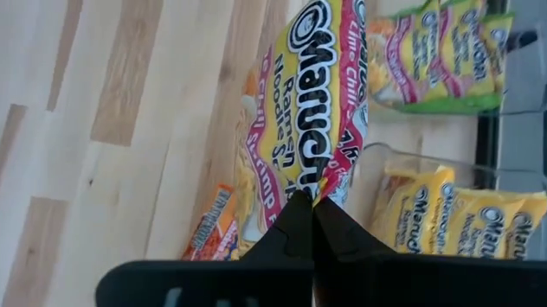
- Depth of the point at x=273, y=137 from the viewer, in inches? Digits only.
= 5.1
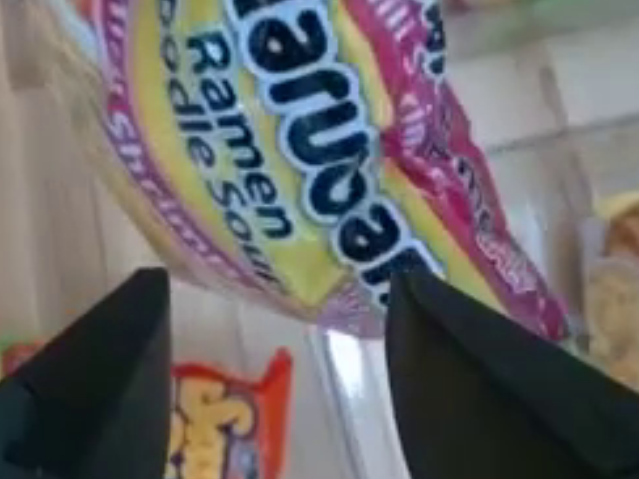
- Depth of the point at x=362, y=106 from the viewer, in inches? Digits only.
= 5.4
